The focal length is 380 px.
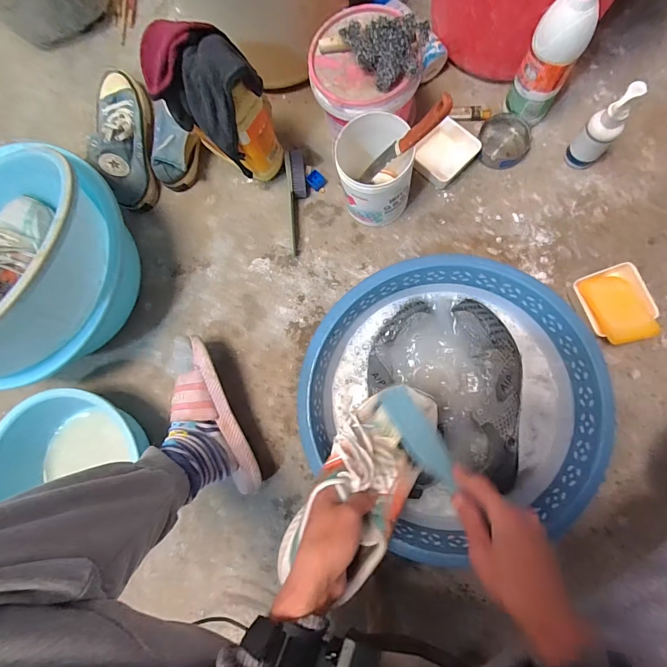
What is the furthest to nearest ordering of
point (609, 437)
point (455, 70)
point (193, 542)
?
1. point (455, 70)
2. point (193, 542)
3. point (609, 437)

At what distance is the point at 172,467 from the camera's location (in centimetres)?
46.9

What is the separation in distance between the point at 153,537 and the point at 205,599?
28.5 cm

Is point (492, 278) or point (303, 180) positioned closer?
point (492, 278)

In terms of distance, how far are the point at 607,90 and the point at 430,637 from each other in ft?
2.887

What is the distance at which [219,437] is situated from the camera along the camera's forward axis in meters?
0.549

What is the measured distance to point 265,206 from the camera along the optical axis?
657 millimetres

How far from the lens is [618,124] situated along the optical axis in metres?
0.514

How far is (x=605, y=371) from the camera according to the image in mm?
431

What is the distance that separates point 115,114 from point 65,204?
33.2cm

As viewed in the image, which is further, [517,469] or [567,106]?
[567,106]

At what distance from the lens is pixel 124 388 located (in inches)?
25.92

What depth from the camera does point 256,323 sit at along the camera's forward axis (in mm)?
623

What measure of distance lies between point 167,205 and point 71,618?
612 mm

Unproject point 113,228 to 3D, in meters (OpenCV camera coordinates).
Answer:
(-0.319, -0.151, 0.552)

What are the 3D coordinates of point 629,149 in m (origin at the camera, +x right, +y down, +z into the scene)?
(0.466, -0.290, 0.600)

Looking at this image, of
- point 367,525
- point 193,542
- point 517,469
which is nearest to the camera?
point 367,525

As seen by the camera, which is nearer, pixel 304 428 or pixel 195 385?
pixel 304 428

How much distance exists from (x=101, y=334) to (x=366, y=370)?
1.334 feet

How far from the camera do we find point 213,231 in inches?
26.14

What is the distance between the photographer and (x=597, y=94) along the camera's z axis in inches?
24.60

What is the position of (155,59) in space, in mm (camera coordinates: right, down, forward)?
(-216, -332, 462)

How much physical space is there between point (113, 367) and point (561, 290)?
2.445 feet
